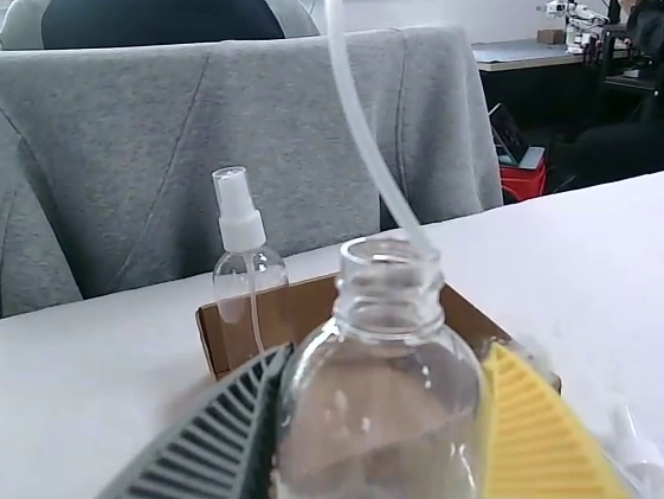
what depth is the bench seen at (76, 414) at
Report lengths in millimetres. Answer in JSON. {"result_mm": 354}
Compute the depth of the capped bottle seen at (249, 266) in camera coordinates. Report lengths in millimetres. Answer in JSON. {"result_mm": 324}
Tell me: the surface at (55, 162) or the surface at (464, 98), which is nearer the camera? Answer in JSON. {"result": "surface at (55, 162)"}
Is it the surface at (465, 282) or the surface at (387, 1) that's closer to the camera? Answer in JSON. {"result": "surface at (465, 282)"}
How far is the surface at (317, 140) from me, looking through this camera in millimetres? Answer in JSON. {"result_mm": 510}
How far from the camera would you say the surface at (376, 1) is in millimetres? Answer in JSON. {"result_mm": 2128}
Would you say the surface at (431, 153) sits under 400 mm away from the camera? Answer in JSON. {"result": false}
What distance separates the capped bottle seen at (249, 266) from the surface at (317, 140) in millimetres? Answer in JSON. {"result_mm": 221}
